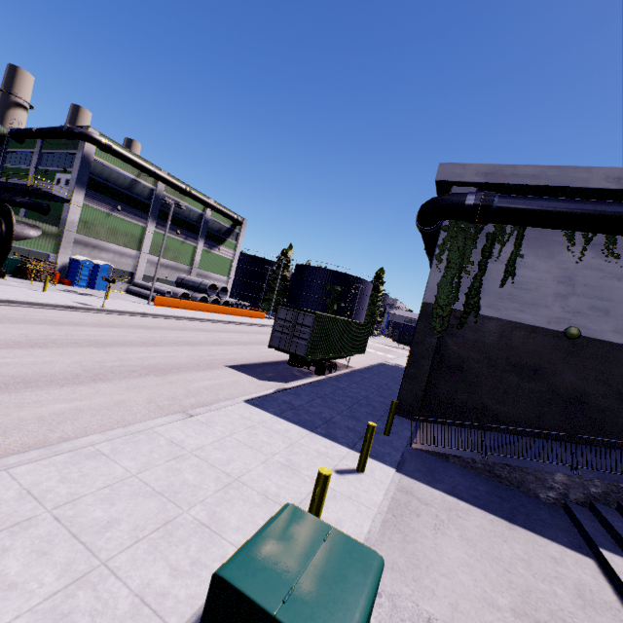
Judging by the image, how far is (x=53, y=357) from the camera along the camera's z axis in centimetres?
1060

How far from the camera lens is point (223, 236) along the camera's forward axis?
48125 mm

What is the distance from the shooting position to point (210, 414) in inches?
339

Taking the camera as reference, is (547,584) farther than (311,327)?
No

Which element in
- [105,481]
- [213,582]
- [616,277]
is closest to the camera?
[213,582]

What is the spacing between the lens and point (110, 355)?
12344mm

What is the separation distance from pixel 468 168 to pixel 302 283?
2180 inches

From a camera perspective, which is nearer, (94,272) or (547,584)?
(547,584)

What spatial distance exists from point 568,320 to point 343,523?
11.3 m

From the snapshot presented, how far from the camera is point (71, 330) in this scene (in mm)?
14625

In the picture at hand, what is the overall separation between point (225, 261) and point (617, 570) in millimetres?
49789

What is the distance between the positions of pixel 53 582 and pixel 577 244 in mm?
16048

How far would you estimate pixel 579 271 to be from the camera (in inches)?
452

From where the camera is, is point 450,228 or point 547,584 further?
point 450,228

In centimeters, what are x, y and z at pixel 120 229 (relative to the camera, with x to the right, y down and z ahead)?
(-2099, -903, 3419)

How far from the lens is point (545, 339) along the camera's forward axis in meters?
11.7

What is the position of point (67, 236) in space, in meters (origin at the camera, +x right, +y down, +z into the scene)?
(-23.34, -7.22, 29.81)

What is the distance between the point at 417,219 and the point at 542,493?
1092cm

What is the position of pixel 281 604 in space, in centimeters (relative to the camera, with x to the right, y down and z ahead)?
(-25, 247, 263)

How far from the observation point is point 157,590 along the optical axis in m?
3.55

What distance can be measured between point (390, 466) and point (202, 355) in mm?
11208

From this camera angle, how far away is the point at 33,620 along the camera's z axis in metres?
2.98

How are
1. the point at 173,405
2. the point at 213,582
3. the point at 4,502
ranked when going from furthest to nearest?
the point at 173,405
the point at 4,502
the point at 213,582
